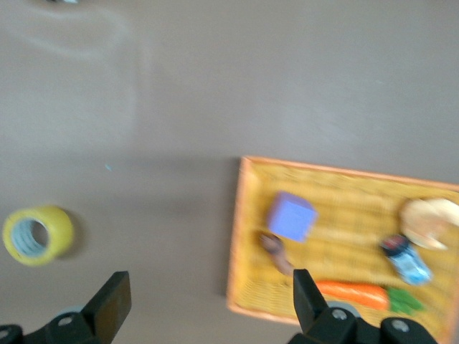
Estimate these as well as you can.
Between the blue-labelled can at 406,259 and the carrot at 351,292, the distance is 11.2cm.
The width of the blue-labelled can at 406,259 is 4.5cm.
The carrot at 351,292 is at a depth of 50.7cm.
